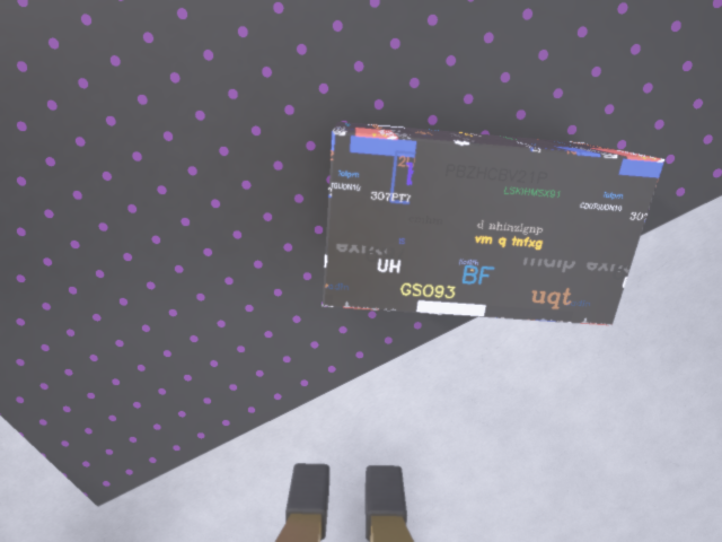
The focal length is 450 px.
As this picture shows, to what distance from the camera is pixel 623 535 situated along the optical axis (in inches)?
48.79

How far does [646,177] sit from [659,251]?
0.960 m

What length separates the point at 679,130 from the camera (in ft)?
0.632

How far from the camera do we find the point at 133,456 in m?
0.249

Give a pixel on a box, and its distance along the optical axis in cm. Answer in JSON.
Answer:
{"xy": [482, 224], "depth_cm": 14.8}

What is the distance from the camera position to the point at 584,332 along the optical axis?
101.0cm

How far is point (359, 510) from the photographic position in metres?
1.188

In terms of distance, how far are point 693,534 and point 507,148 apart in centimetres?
159.2

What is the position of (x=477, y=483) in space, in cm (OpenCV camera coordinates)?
(29.9, 54.4, 116.3)

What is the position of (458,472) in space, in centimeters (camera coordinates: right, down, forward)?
(24.6, 50.8, 114.8)

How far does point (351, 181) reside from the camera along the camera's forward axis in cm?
14.2

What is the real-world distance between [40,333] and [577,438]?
46.87 inches

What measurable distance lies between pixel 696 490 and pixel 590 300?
1.414 metres

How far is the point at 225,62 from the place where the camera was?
0.590 ft

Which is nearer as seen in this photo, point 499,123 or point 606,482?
point 499,123

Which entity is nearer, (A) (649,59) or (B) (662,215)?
(A) (649,59)

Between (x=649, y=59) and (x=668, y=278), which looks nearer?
(x=649, y=59)

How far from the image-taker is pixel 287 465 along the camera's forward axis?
3.707ft
